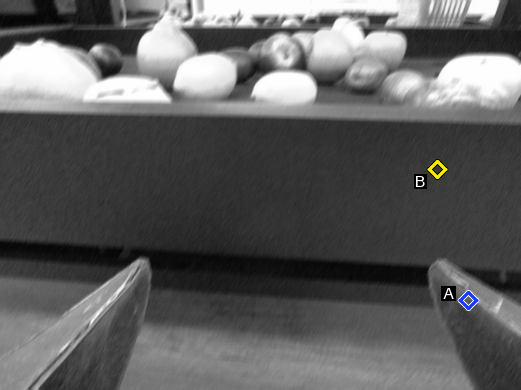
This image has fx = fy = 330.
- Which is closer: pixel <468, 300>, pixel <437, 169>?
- Pixel <468, 300>.
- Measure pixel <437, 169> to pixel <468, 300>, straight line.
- 14.1 cm.
